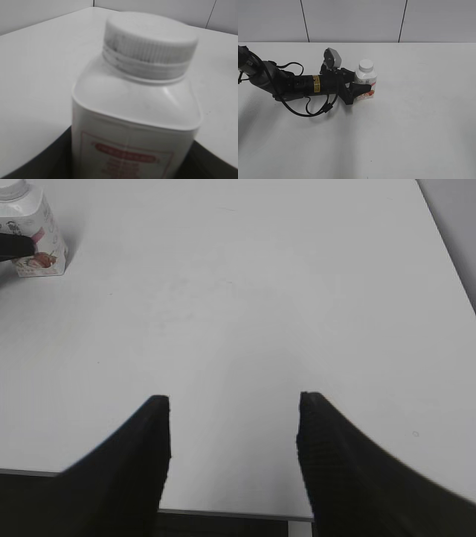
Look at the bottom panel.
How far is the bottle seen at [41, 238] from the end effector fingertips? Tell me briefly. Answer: Something like 38 cm.
